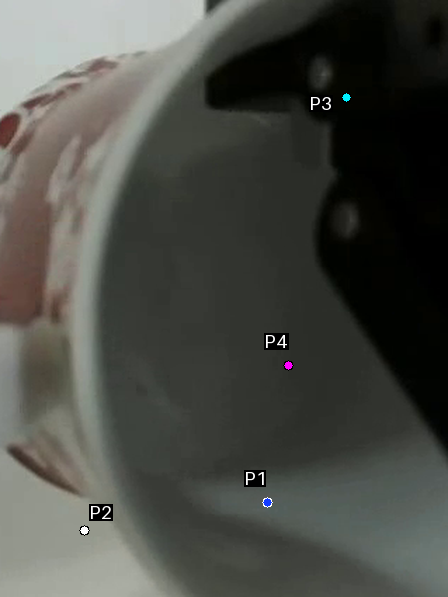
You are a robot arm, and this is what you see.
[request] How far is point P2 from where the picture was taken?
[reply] About 0.264m.
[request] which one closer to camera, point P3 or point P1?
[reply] Point P3.
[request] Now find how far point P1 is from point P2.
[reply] About 0.093m.
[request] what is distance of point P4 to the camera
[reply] About 0.209m.
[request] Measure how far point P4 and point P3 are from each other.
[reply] About 0.095m.
